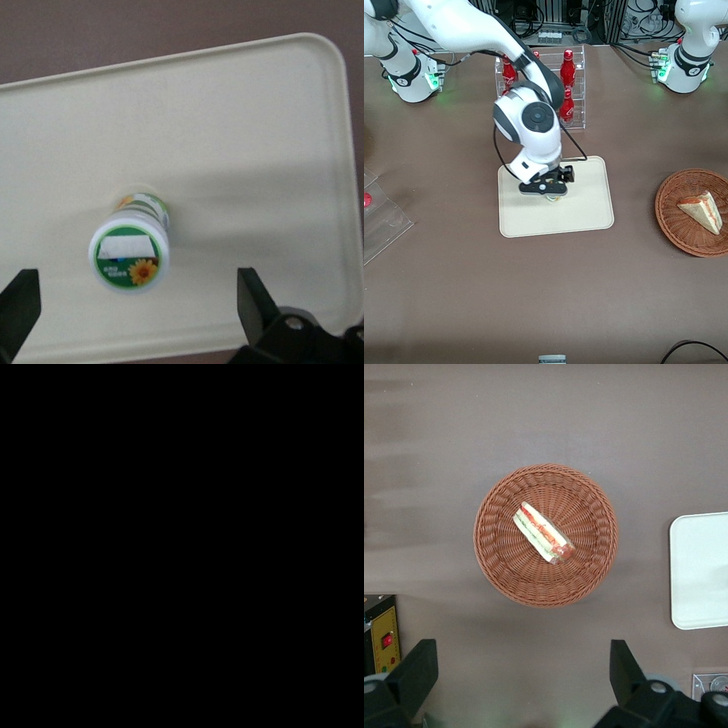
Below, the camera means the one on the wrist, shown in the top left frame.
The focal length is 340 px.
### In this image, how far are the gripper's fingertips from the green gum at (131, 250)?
7.0 cm.

